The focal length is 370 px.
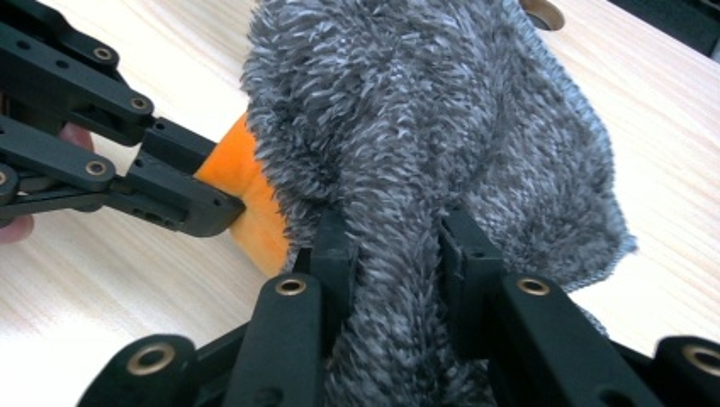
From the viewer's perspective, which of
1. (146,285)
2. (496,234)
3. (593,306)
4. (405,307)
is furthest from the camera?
(593,306)

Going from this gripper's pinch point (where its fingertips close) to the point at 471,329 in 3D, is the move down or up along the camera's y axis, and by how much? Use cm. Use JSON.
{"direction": "down", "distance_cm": 2.0}

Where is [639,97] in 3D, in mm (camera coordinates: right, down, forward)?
(250, -94, 326)

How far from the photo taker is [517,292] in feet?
0.218

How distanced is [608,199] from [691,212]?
0.799 feet

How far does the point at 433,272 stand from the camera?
3.19 inches

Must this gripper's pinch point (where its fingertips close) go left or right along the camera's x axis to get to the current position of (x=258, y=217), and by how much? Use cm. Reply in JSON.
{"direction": "left", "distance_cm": 4.0}

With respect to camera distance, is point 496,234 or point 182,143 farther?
point 182,143

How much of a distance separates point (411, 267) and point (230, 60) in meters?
0.240

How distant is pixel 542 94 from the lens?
0.099 m

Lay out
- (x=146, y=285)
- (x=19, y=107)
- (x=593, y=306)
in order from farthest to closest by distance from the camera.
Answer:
(x=593, y=306), (x=146, y=285), (x=19, y=107)

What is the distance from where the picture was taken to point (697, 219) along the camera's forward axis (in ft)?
0.899

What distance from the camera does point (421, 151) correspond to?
84mm

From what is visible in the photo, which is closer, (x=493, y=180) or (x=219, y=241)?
(x=493, y=180)

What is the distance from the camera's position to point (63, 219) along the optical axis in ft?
0.641

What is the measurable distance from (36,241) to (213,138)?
0.105 metres

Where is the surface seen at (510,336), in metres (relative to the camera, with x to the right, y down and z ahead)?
(0.026, 0.023, 0.063)

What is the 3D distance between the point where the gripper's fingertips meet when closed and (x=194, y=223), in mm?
69

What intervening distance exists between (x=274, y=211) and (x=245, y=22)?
9.06 inches

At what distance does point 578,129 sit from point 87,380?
0.723 feet

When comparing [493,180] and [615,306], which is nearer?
[493,180]

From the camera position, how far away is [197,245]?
0.202m

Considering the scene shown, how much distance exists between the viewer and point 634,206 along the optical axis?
268 mm

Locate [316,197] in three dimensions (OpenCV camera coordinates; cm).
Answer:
(-1.0, -0.1, 8.8)

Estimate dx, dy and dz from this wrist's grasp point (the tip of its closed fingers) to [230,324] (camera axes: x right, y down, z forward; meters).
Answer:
(-0.075, 0.056, 0.075)

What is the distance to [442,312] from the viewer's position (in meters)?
0.080

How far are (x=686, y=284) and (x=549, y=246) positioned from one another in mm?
221
